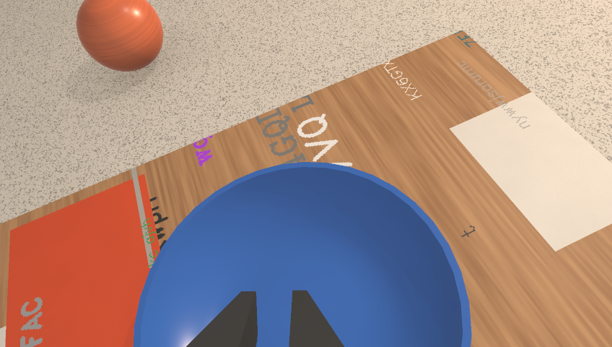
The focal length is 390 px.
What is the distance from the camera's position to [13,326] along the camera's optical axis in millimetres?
201

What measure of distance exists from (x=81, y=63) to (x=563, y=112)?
13.61 inches

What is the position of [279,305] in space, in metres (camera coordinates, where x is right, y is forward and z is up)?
(-0.012, 0.182, -0.061)

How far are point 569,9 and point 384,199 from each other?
208 millimetres

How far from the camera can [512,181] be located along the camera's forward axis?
0.664ft

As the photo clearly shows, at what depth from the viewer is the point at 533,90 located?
0.233 meters

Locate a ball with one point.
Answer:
(120, 32)

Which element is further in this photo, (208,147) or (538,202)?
(208,147)

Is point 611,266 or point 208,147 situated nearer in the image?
point 611,266

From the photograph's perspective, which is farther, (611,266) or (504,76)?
(504,76)

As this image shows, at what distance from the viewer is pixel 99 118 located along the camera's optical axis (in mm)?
278

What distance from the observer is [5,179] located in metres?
0.259

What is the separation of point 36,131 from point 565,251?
1.101ft

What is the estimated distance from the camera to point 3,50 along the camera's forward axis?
13.59 inches

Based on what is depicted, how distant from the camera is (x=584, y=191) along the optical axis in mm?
194

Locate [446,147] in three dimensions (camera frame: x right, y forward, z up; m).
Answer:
(0.079, 0.220, 0.014)

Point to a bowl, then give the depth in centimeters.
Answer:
(313, 248), 19.5 centimeters

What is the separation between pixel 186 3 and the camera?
342 mm

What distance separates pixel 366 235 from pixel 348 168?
0.109ft
